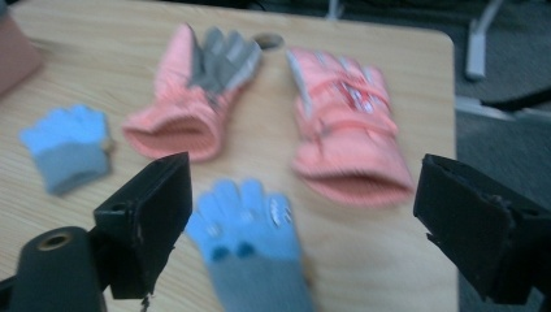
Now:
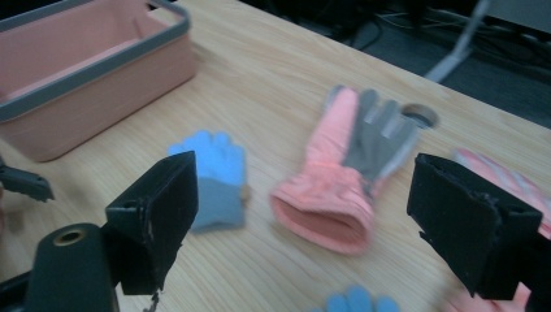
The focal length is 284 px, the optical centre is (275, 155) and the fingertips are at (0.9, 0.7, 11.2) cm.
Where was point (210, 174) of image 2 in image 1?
[69, 139]
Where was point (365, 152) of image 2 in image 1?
[207, 71]
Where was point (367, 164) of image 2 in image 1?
[209, 79]
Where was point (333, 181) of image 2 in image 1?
[178, 100]
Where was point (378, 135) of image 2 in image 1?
[223, 59]
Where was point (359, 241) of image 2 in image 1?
[211, 141]
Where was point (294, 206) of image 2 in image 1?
[144, 130]
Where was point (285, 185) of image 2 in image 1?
[133, 117]
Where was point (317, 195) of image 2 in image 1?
[161, 113]
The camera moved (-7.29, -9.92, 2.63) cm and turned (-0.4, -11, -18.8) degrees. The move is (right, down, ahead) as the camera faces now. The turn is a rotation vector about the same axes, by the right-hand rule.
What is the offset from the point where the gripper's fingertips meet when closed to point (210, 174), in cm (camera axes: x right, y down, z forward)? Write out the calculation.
Match in image 1: (69, 139)
Lens distortion: small
Without the rotation = (69, 139) rotated by (0.4, 11, 18.8) degrees = (156, 88)
Parallax in y = 88 − 174 = -86 px
Pixels from centre = 88 − 155 = -67 px
Depth = (focal length × move down − pixels from centre × move ahead) / parallax = (284 × (-9.92) − (-67) × 2.63) / (-86) = (-2817.28 − (-176.21)) / (-86) = -2641.07 / (-86) = 30.7 cm
Right of the camera = (x − centre x) × depth / focal length = (210 − 275) × 30.7 / 284 = -7.0 cm
Down from the camera = (y − centre y) × depth / focal length = (174 − 155) × 30.7 / 284 = 2.1 cm
From the fingertips = (right, down, depth) − fingertips = (-7.0, 2.1, 30.7) − (0.9, 0.7, 11.2) = (-7.9, 1.4, 19.5) cm
Would the fingertips close on that exact spot? no
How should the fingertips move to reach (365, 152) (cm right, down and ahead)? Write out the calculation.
Match in image 1: (207, 71)
Lens distortion: small
Without the rotation = (207, 71) rotated by (0.4, 11, 18.8) degrees = (292, 62)
Parallax in y = 62 − 152 = -90 px
Pixels from centre = 62 − 155 = -93 px
Depth = (focal length × move down − pixels from centre × move ahead) / parallax = (284 × (-9.92) − (-93) × 2.63) / (-90) = (-2817.28 − (-244.59)) / (-90) = -2572.69 / (-90) = 28.6 cm
Right of the camera = (x − centre x) × depth / focal length = (365 − 275) × 28.6 / 284 = 9.1 cm
Down from the camera = (y − centre y) × depth / focal length = (152 − 155) × 28.6 / 284 = -0.3 cm
From the fingertips = (right, down, depth) − fingertips = (9.1, -0.3, 28.6) − (0.9, 0.7, 11.2) = (8.2, -1.0, 17.4) cm
Would the fingertips close on that exact spot? no
